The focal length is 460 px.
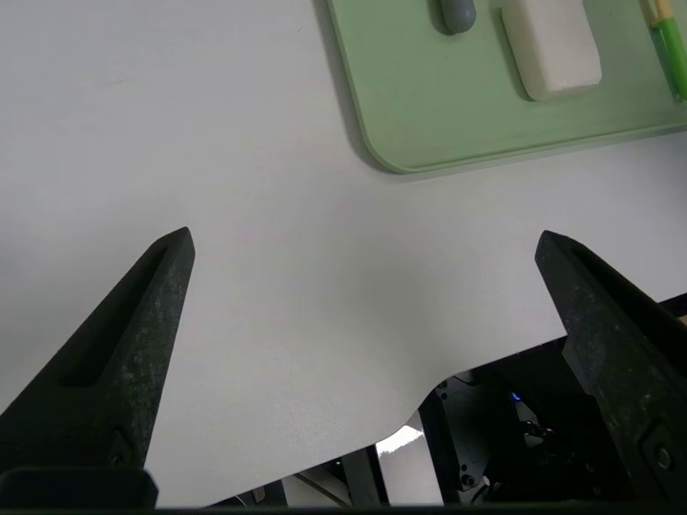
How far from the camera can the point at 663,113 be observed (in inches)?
16.40

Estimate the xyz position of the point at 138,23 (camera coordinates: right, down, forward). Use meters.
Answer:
(-0.130, -0.148, 0.287)

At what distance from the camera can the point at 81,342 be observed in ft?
0.266

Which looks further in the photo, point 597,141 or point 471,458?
point 471,458

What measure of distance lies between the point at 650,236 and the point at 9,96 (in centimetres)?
47.7

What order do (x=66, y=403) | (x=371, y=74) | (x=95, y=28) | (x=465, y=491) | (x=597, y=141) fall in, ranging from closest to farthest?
(x=66, y=403), (x=95, y=28), (x=371, y=74), (x=597, y=141), (x=465, y=491)

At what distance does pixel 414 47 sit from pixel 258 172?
155mm

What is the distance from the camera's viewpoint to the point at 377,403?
0.300 m

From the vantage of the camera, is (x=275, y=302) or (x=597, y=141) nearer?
(x=275, y=302)

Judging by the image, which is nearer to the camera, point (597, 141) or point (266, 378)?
point (266, 378)

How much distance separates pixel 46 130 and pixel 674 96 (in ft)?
1.658

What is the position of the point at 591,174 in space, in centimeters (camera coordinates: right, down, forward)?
(20.3, -6.8, 38.2)

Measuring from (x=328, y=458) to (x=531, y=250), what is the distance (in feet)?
0.694

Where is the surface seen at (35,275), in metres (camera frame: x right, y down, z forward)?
(-0.171, 0.010, 0.250)

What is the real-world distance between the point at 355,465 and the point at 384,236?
0.195 m

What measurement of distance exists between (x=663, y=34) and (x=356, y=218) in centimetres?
34.9

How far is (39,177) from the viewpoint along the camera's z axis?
25.7 cm

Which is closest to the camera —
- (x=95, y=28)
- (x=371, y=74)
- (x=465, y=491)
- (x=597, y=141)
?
(x=95, y=28)

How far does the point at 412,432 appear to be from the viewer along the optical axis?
0.401m

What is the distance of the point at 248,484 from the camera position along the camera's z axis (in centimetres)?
26.9

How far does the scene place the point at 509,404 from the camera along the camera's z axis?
0.457 m

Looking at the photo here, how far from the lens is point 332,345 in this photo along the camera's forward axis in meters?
0.296

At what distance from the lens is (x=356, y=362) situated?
30.0cm
